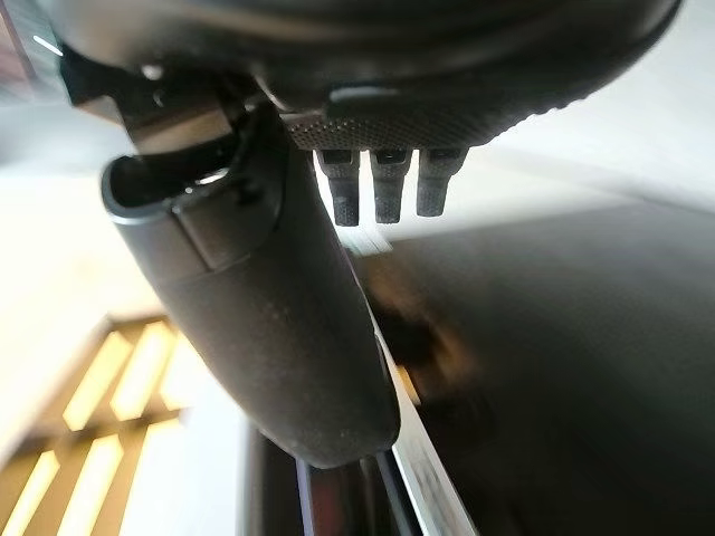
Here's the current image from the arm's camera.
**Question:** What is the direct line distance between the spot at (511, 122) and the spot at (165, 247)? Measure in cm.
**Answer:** 6.7 centimeters

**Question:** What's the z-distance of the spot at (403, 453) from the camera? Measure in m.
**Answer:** 0.152 meters

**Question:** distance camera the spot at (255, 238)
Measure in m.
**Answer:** 0.060 meters

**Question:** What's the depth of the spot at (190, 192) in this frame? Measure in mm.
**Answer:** 55 millimeters

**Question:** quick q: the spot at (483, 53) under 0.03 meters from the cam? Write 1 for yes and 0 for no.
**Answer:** 0

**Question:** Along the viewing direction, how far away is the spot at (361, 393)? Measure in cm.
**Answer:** 8.5 centimeters

